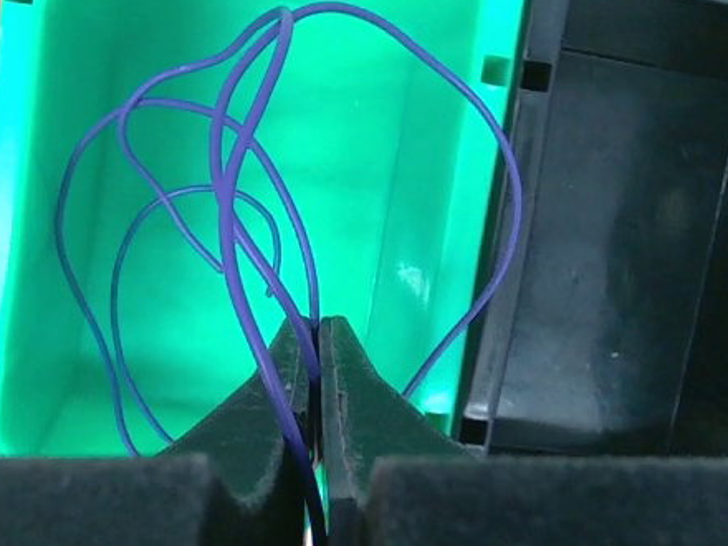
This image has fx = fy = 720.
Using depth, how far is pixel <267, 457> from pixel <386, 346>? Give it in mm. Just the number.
149
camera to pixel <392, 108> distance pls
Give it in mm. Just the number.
247
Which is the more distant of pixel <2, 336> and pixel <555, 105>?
pixel <555, 105>
